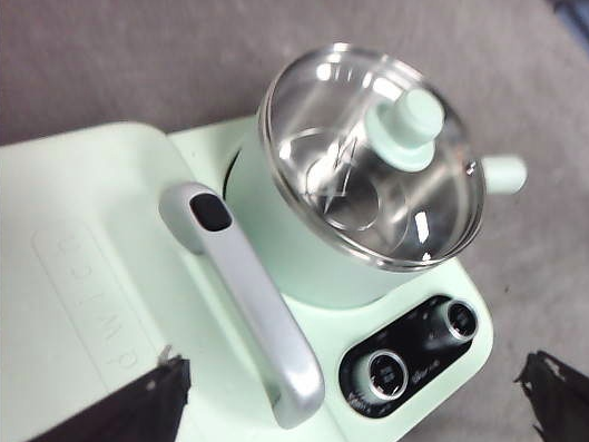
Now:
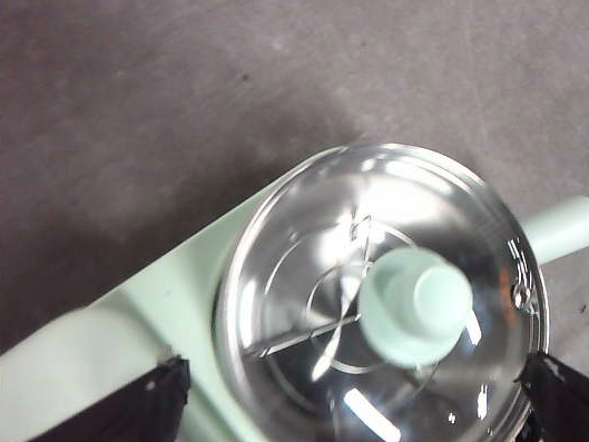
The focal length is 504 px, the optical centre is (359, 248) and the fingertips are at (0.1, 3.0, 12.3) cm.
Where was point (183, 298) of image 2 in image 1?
[205, 163]
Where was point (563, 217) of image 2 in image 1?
[496, 165]
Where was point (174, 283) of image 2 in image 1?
[199, 151]
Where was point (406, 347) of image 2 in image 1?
[398, 153]
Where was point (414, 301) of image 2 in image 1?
[404, 111]
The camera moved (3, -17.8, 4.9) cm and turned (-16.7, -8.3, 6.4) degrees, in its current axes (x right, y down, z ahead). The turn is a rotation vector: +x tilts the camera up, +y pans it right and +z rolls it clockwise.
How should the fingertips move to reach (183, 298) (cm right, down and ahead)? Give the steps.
Match in image 1: (205, 163)
Lens distortion: small
With the camera's turn undone = (205, 163) rotated by (16.7, 8.3, -6.4) degrees = (255, 21)
Parallax in y = 21 − 298 = -277 px
Pixels from centre = 21 − 248 = -227 px
Depth = (focal length × move down − pixels from centre × move ahead) ÷ parallax = (504 × (-17.8) − (-227) × 4.9) ÷ (-277) = (-8971.2 − (-1112.3)) ÷ (-277) = -7858.9 ÷ (-277) = 28.4 cm
Right of the camera = (x − centre x) × depth ÷ focal length = (183 − 359) × 28.4 ÷ 504 = -9.9 cm
Down from the camera = (y − centre y) × depth ÷ focal length = (298 − 248) × 28.4 ÷ 504 = 2.8 cm
Offset = (right, down, depth) − fingertips = (-9.9, 2.8, 28.4) − (0.1, 3.0, 12.3) = (-10.0, -0.2, 16.1) cm
Is that point where the fingertips would close? no
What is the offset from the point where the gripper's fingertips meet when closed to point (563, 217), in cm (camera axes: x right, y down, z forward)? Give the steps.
Match in image 1: (496, 165)
Lens distortion: small
With the camera's turn undone = (496, 165) rotated by (16.7, 8.3, -6.4) degrees = (577, -31)
Parallax in y = -31 − 217 = -248 px
Pixels from centre = -31 − 248 = -279 px
Depth = (focal length × move down − pixels from centre × move ahead) ÷ parallax = (504 × (-17.8) − (-279) × 4.9) ÷ (-248) = (-8971.2 − (-1367.1)) ÷ (-248) = -7604.1 ÷ (-248) = 30.7 cm
Right of the camera = (x − centre x) × depth ÷ focal length = (563 − 359) × 30.7 ÷ 504 = 12.4 cm
Down from the camera = (y − centre y) × depth ÷ focal length = (217 − 248) × 30.7 ÷ 504 = -1.9 cm
Offset = (right, down, depth) − fingertips = (12.4, -1.9, 30.7) − (0.1, 3.0, 12.3) = (12.3, -4.9, 18.4) cm
Is that point where the fingertips would close? no
